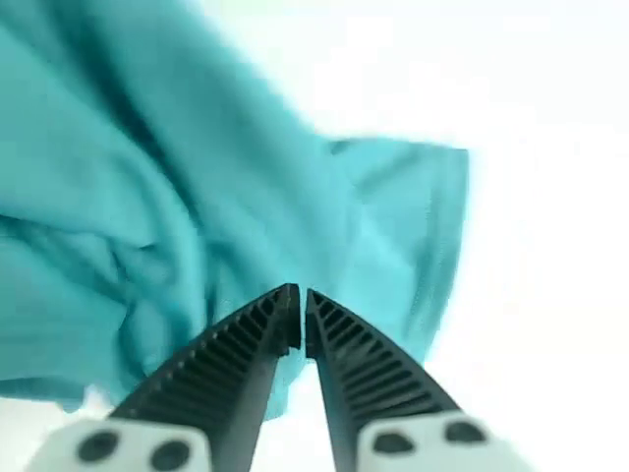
<question>Does point 417,210 lie farther from the camera than point 395,401?</question>
<answer>yes</answer>
<question>Need depth of point 371,175 from the camera. I need it in inches. Leave out the unit.</question>
<answer>8.1</answer>
<question>How far do you reckon point 395,401 is from point 288,104? I need it in inches. Leave out the unit.</question>
<answer>5.8</answer>
<question>distance camera point 288,104
I need it in inches. Leave out the unit.</question>
<answer>7.8</answer>
<question>Pick the nearer of point 347,347 and point 377,88.</question>
<answer>point 347,347</answer>
<question>From this vantage point, how far off is point 404,363? I need it in inches. Leave out the unit.</question>
<answer>3.8</answer>
